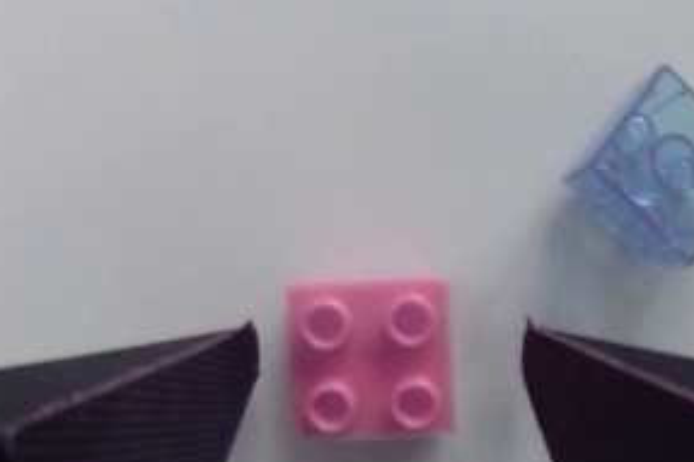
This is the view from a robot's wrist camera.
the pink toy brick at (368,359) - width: 1.2 inches.
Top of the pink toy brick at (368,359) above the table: 0.9 inches.
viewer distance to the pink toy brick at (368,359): 4.0 inches.
